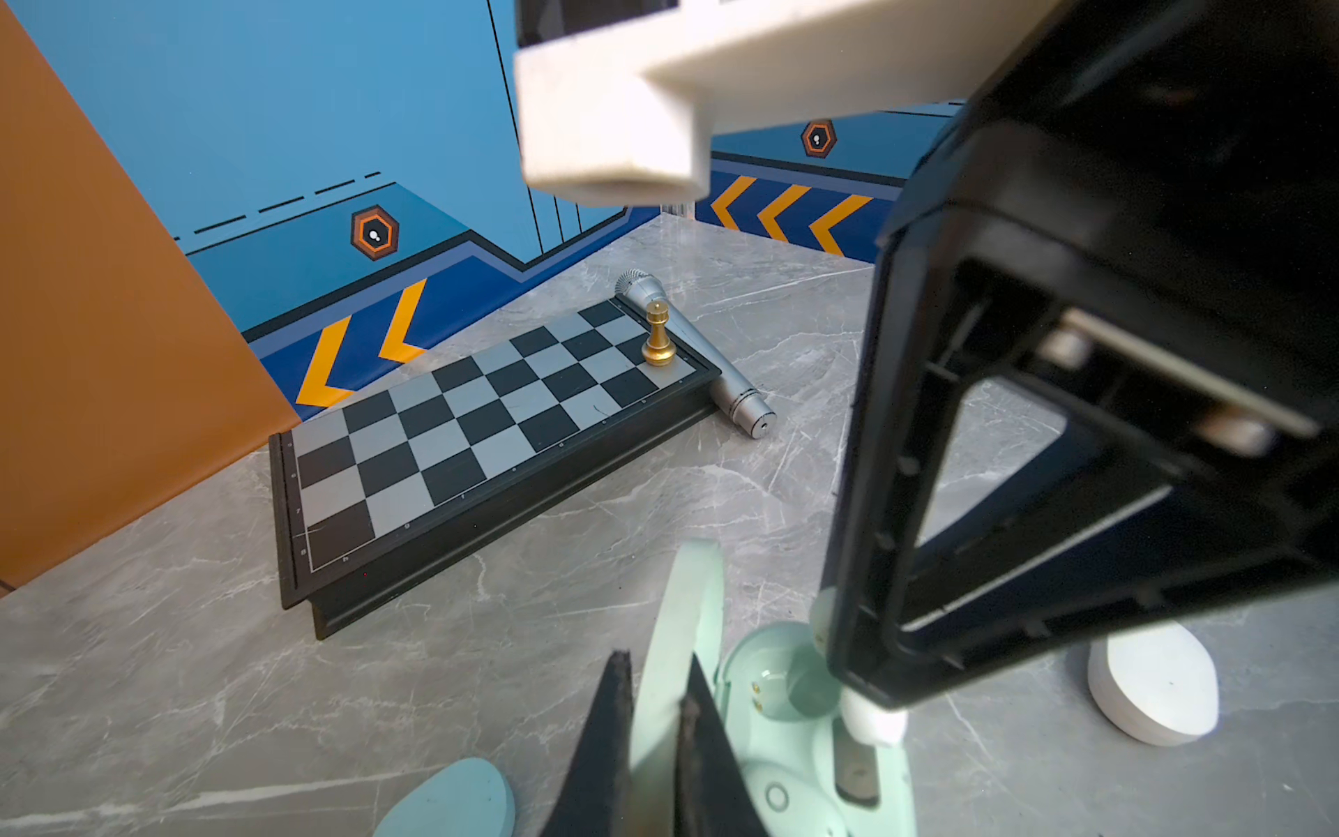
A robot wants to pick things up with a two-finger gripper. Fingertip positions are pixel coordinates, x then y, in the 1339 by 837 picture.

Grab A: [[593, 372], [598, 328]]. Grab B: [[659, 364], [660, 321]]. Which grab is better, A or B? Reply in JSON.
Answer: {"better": "B", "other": "misses"}

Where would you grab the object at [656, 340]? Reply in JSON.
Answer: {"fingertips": [[637, 358], [681, 327]]}

